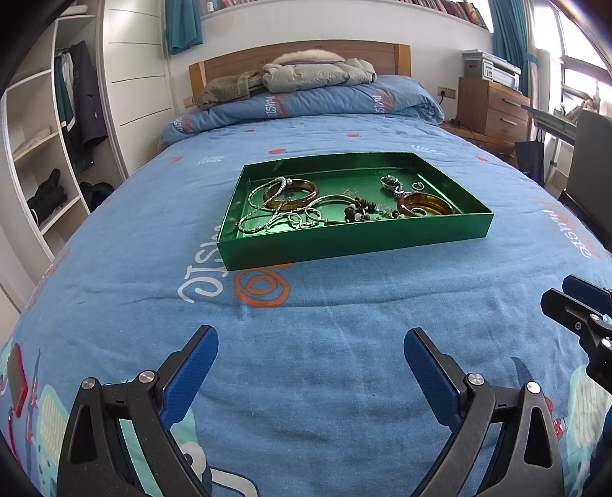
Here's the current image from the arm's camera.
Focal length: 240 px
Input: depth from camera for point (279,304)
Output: That's 19 centimeters.
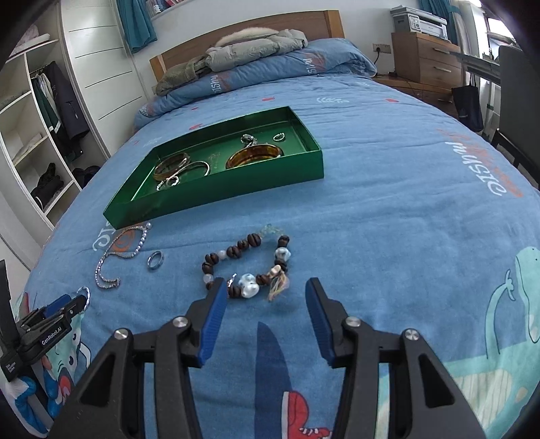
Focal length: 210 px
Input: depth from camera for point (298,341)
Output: That's 11 centimeters.
